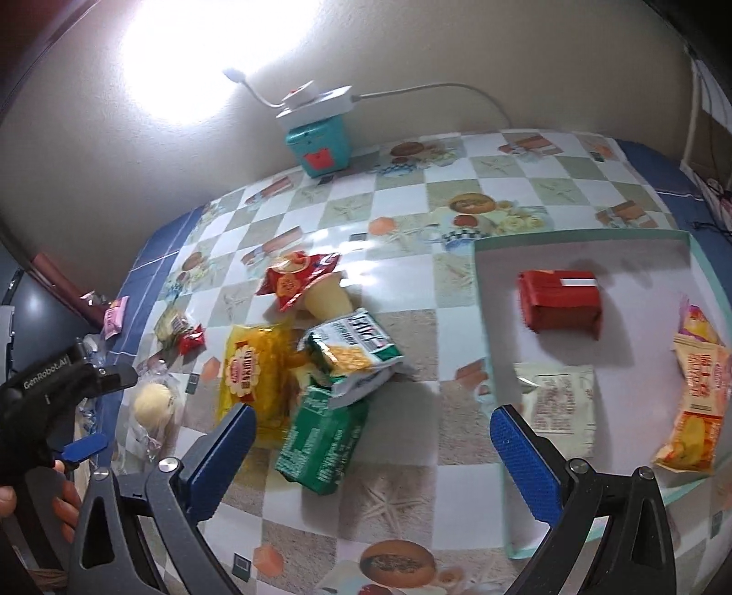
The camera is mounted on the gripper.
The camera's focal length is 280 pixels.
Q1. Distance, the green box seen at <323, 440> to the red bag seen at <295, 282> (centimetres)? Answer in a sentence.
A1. Taking depth into account, the green box seen at <323, 440> and the red bag seen at <295, 282> are 12.9 cm apart.

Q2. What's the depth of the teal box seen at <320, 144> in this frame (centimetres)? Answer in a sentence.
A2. The teal box seen at <320, 144> sits 34.6 cm from the camera.

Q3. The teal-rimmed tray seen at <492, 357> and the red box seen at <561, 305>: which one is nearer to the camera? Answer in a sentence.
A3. Of the two, the teal-rimmed tray seen at <492, 357> and the red box seen at <561, 305>, the one nearest the camera is the red box.

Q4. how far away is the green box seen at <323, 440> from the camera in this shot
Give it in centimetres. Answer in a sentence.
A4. The estimated depth of the green box seen at <323, 440> from the camera is 17.5 cm.

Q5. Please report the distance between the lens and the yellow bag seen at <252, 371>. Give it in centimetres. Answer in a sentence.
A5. The yellow bag seen at <252, 371> sits 20.0 cm from the camera.

